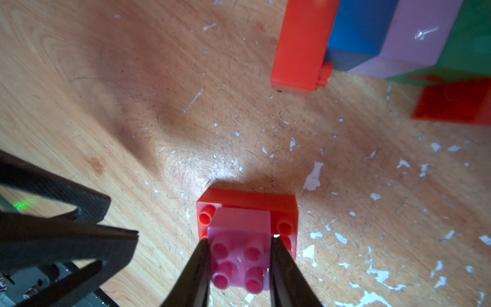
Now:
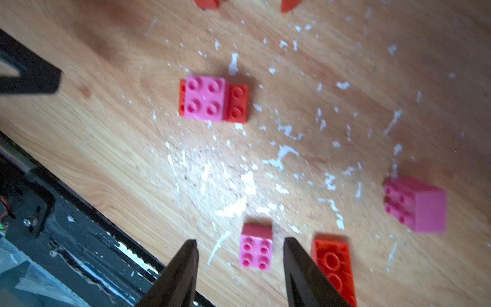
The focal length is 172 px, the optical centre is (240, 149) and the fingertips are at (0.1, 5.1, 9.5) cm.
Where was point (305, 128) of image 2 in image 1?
[410, 280]
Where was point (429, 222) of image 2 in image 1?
out of view
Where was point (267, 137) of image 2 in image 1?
[347, 277]
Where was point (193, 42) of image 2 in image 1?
[255, 134]
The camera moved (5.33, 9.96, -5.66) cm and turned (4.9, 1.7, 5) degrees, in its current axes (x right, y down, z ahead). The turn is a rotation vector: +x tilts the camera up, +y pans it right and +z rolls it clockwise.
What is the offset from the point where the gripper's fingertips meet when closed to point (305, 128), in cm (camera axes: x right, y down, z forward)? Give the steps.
Same point in image 1: (410, 280)
Lens distortion: small
With the camera's turn undone = (410, 280) rotated by (-4.9, -1.7, -5) degrees = (423, 284)
Parallax in y = 284 - 128 = 156 px
Pixels from centre = 284 - 149 = 135 px
Depth = (focal length × move down - pixels from centre × move ahead) / parallax = (172 × 9.96 - 135 × (-5.66)) / 156 = (1713.12 - (-764.1)) / 156 = 2477.22 / 156 = 15.9 cm
Right of the camera = (x - centre x) × depth / focal length = (305 - 240) × 15.9 / 172 = 6.0 cm
Down from the camera = (y - centre y) × depth / focal length = (128 - 149) × 15.9 / 172 = -1.9 cm
From the fingertips = (right, down, depth) - fingertips = (6.0, -1.9, 15.9) - (0.1, 5.1, 9.5) = (5.9, -7.0, 6.4) cm
Between the fingers? no
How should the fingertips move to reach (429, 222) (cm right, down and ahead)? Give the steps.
Same point in image 1: out of view, so can't triangulate
Estimated depth ≈ 13.2 cm
Right of the camera ≈ 14.6 cm
Down from the camera ≈ 5.2 cm
From the fingertips = (right, down, depth) - fingertips = (14.6, 5.2, 13.2) - (0.1, 5.1, 9.5) = (14.5, 0.1, 3.7) cm
Between the fingers? no
